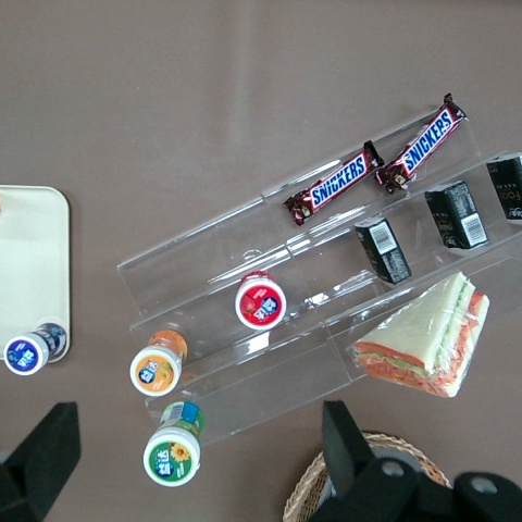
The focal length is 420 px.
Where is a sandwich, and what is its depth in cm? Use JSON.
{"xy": [420, 348], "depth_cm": 37.6}
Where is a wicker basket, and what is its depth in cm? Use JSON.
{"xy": [302, 505], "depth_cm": 60.6}
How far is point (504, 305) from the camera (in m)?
0.574
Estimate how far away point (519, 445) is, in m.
0.625
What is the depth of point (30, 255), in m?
0.628
